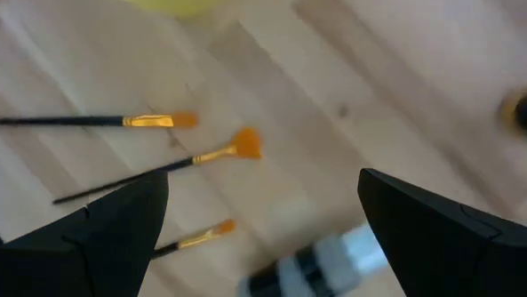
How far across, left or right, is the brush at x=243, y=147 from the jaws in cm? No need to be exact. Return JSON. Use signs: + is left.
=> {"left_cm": 1}
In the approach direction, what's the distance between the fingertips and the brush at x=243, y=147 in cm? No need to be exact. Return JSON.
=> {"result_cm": 9}
